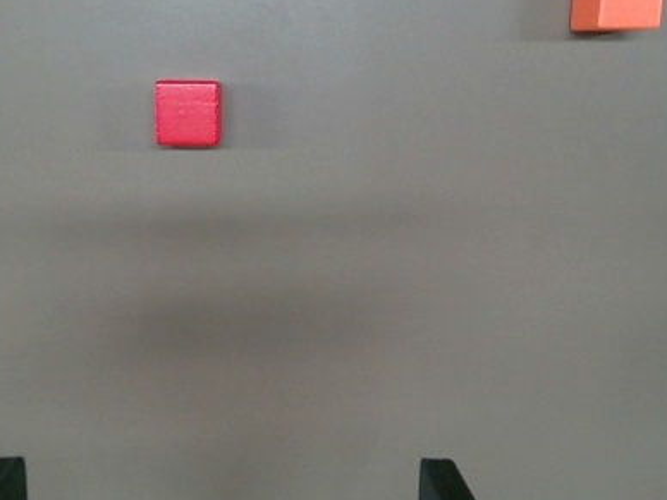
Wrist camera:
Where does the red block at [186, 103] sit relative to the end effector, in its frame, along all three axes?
Your fingertips get to the red block at [186, 103] if you move the hand 52 mm to the left, 122 mm up and 360 mm forward.

